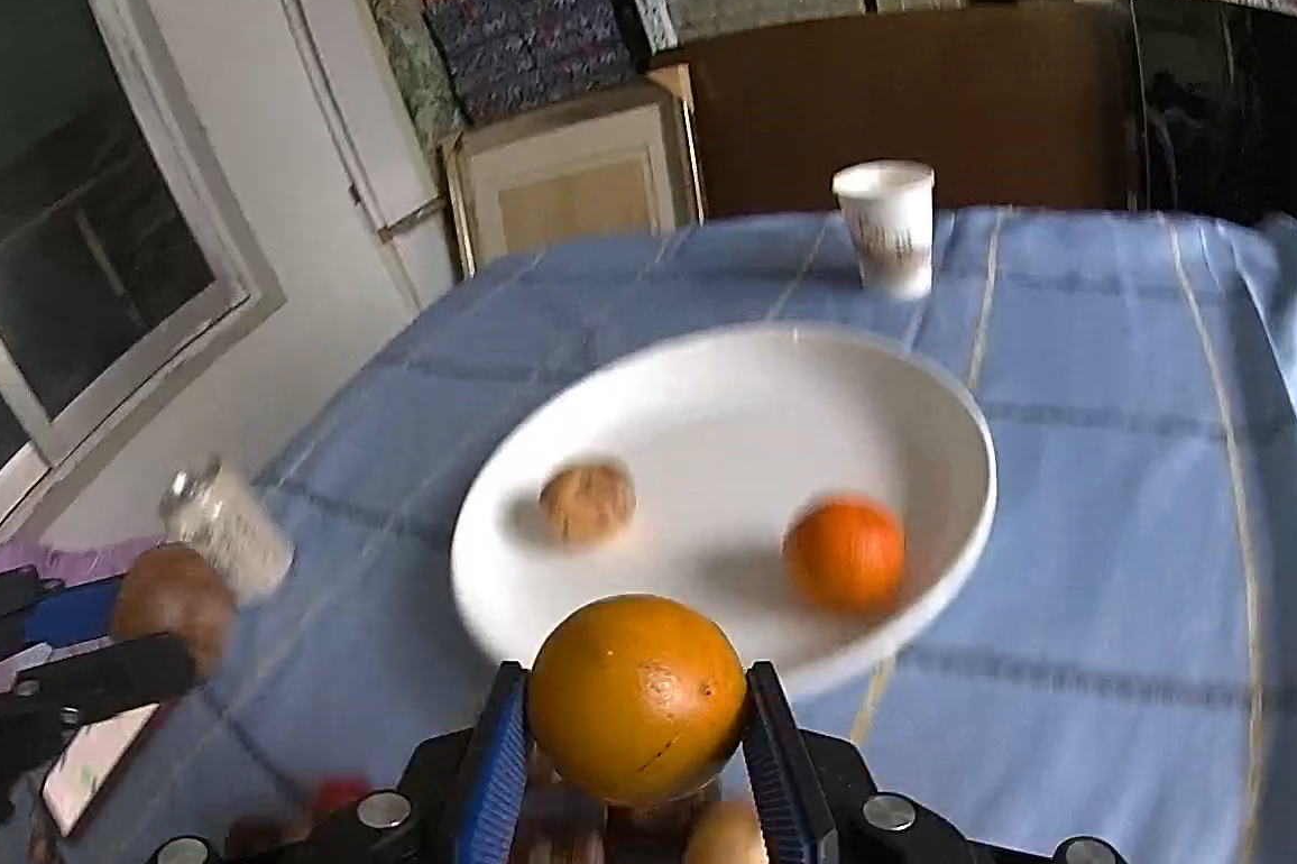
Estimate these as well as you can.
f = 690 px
1. After rotating the photo 90 degrees counterclockwise, is the orange fruit at (637, 686) lower or higher than the paper cup?
Options: higher | lower
lower
2. If the gripper always grabs whichever remaining object is closest to the camera, would it grab the paper cup earlier than the orange fruit at (637, 686)?
Options: yes | no
no
3. Which word wrongly describes where the orange fruit at (637, 686) is relative to the paper cup, left or right?
Options: right | left
right
4. If the photo is cropped starting at the upper edge, would the orange fruit at (637, 686) be removed before the paper cup?
Options: no | yes
no
5. After a quarter turn clockwise of the image, which of the paper cup or the orange fruit at (637, 686) lies closer to the left edge?
Options: the orange fruit | the paper cup
the orange fruit
